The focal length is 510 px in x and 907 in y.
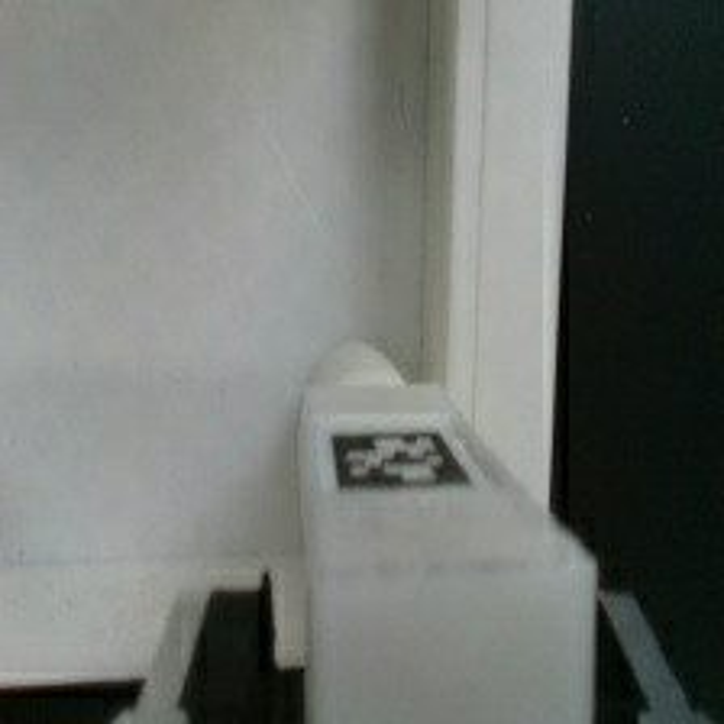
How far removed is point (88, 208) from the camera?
5.21 inches

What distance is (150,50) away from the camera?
0.131 meters

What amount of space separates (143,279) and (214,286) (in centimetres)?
1.8

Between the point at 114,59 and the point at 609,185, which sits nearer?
the point at 114,59

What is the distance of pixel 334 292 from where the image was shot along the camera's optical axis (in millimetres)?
143

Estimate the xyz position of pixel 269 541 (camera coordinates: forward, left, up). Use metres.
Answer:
(0.147, 0.028, -0.030)

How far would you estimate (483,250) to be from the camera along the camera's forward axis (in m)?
0.121

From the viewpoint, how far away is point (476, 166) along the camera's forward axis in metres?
0.120

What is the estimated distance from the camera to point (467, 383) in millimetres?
124

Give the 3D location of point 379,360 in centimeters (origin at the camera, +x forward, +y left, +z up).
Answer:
(13.6, -0.3, -0.1)

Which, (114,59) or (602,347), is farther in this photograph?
(602,347)

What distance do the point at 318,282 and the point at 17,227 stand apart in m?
0.077

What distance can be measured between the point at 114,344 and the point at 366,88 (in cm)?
7.8

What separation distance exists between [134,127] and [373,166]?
0.205 ft

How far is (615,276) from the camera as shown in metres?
0.157

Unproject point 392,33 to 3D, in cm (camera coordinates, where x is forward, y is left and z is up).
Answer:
(13.9, -0.7, 4.9)

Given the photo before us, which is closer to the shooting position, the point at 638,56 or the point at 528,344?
the point at 528,344

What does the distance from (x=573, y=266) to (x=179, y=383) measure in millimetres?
116

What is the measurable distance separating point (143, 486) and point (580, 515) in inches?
5.17

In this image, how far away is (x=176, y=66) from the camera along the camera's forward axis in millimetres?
132

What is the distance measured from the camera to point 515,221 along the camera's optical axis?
0.398 feet
